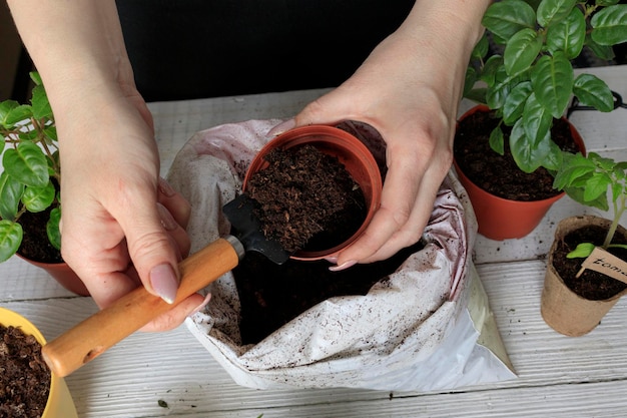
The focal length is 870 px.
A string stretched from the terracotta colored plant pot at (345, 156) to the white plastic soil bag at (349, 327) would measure 0.132 meters.
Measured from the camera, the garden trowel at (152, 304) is 0.540 meters away.
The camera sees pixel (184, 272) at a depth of 0.551 meters.
